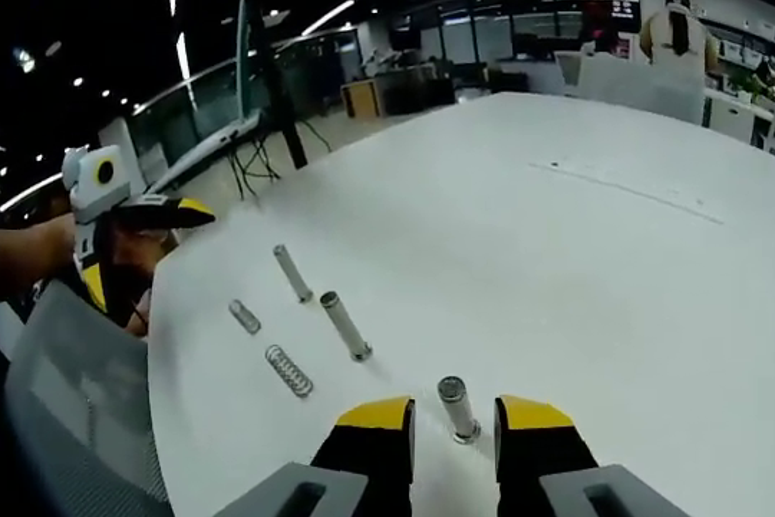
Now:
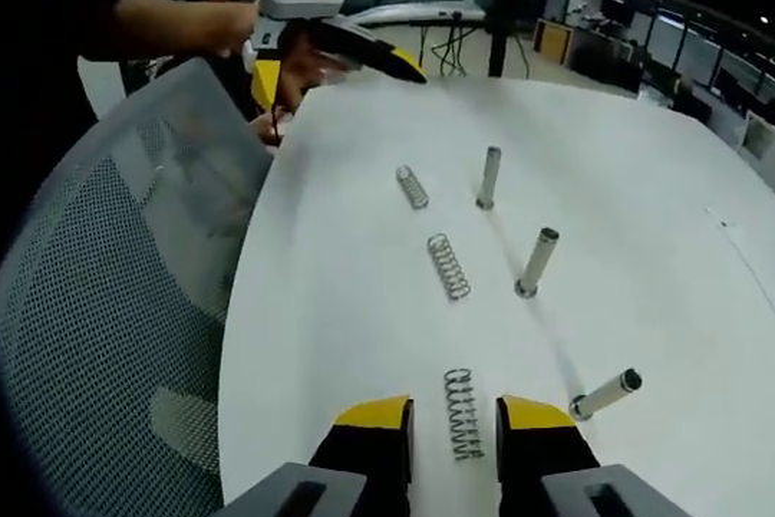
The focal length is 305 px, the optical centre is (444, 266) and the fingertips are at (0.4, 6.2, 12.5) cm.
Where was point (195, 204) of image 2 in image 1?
[121, 413]
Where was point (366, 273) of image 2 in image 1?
[237, 409]
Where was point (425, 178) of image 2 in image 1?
[251, 303]
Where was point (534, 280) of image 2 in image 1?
[360, 342]
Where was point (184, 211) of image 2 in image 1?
[117, 424]
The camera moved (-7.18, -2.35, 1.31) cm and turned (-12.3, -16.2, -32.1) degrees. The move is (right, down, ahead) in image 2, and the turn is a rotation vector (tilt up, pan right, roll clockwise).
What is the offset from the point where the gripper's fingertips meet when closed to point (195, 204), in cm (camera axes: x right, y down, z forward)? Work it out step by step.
In image 1: (121, 413)
Lens distortion: too large to triangulate
Estimated depth ≈ 20.4 cm
Right of the camera ≈ -22.5 cm
Down from the camera ≈ -5.6 cm
From the fingertips = (right, down, depth) - fingertips = (-22.5, -5.6, 20.4) - (0.4, 6.2, 12.5) = (-22.9, -11.8, 7.9) cm
Between the fingers? no
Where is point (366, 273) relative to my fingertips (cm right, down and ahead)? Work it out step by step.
In image 1: (237, 409)
Lens distortion: too large to triangulate
Estimated depth ≈ 21.4 cm
Right of the camera = (x - centre x) * depth / focal length = (366 - 444) * 21.4 / 305 = -5.5 cm
Down from the camera = (y - centre y) * depth / focal length = (273 - 266) * 21.4 / 305 = 0.5 cm
From the fingertips = (right, down, depth) - fingertips = (-5.5, 0.5, 21.4) - (0.4, 6.2, 12.5) = (-5.9, -5.7, 8.9) cm
Between the fingers? no
